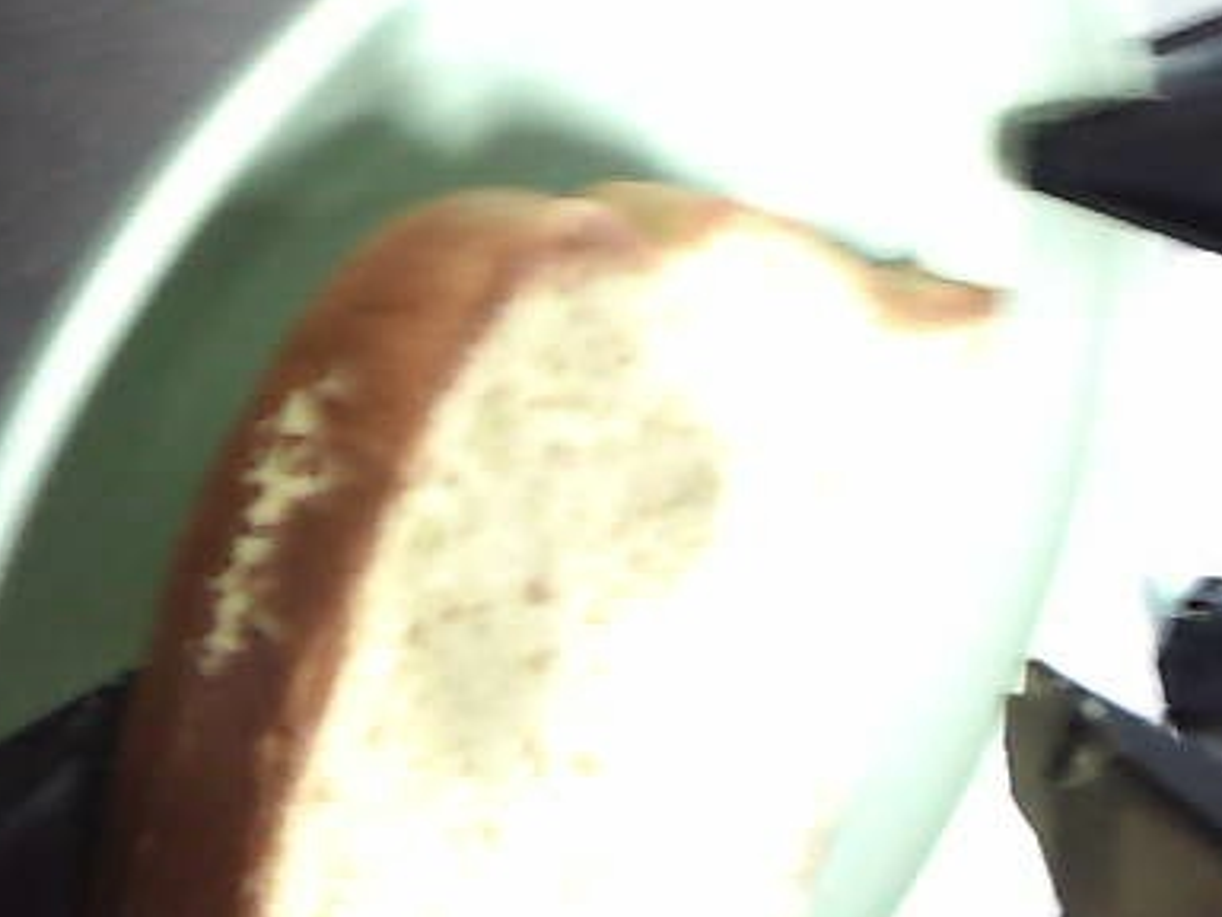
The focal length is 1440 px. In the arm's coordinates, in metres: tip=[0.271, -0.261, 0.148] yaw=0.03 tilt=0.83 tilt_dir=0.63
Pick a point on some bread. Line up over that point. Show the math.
Bread: at (501, 711)
Going straight down, the gripper lands at: (583, 714)
Offset right in the picture: about -0.016 m
Offset up in the picture: about 0.002 m
Picture right, in the arm's axes = (cos(yaw), sin(yaw)) = (cos(0.03), sin(0.03)) = (1.000, 0.030)
Picture up, in the arm's axes = (-sin(yaw), cos(yaw)) = (-0.030, 1.000)
Move = offset right * picture right + offset up * picture up = -0.016 * (1.000, 0.030) + 0.002 * (-0.030, 1.000) = (-0.016, 0.002) m
New position = tip + move = (0.271, -0.261) + (-0.016, 0.002) = (0.255, -0.259) m
Length of the move = sqrt((-0.016)^2 + 0.002^2) = 0.016 m
Already lined up (within 0.02 m)? 0.016 < 0.02, so yes
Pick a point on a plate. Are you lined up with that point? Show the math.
Plate: at (816, 7)
Going straight down, the gripper lands at: (583, 714)
Offset right in the picture: about 0.046 m
Offset up in the picture: about 0.080 m
Picture right, in the arm's axes = (cos(yaw), sin(yaw)) = (cos(0.03), sin(0.03)) = (1.000, 0.030)
Picture up, in the arm's axes = (-sin(yaw), cos(yaw)) = (-0.030, 1.000)
Move = offset right * picture right + offset up * picture up = 0.046 * (1.000, 0.030) + 0.080 * (-0.030, 1.000) = (0.044, 0.081) m
New position = tip + move = (0.271, -0.261) + (0.044, 0.081) = (0.315, -0.180) m
Length of the move = sqrt(0.044^2 + 0.081^2) = 0.092 m
Lined up (within 0.02 m)? 0.092 >= 0.02, so no
